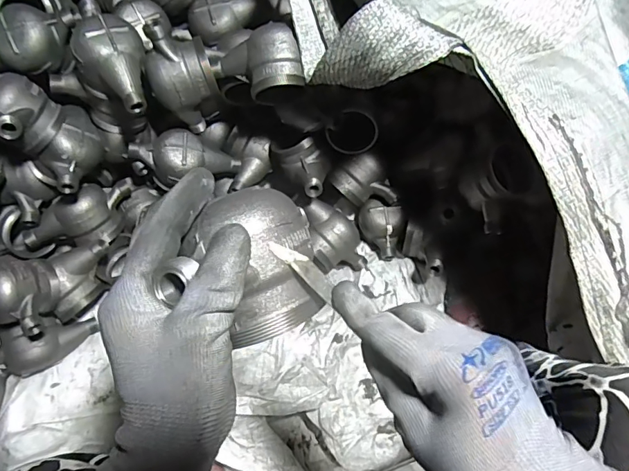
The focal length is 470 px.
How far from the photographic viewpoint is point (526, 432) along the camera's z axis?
21.6 cm

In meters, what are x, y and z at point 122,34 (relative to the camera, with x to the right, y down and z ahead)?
(-0.234, -0.245, 0.567)

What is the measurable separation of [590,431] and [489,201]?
348mm

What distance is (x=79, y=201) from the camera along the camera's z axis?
67.7 centimetres

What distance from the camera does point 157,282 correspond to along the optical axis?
22.6 cm

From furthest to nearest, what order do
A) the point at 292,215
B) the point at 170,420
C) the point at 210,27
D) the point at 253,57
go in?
1. the point at 210,27
2. the point at 253,57
3. the point at 292,215
4. the point at 170,420

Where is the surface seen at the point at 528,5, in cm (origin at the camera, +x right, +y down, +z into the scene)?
(25.8, -27.8, 56.2)

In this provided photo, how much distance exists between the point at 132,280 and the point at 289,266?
8.3cm

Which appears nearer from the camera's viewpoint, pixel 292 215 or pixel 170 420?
pixel 170 420

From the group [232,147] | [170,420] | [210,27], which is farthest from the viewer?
[232,147]

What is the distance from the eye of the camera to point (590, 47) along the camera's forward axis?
53.4cm

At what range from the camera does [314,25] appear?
1.805 ft

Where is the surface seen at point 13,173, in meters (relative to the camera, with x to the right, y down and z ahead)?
(-0.420, -0.087, 0.650)

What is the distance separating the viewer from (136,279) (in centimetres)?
21.7

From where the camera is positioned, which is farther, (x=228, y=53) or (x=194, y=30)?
(x=194, y=30)

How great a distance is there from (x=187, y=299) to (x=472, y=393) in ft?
0.439

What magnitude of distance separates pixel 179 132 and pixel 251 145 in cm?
11.1

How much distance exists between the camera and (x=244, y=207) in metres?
0.258

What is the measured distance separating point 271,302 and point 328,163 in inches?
19.06

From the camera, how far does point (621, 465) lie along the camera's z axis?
0.300m

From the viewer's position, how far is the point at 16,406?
698mm

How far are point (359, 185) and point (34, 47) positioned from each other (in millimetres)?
470

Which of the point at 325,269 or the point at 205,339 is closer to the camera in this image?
the point at 205,339
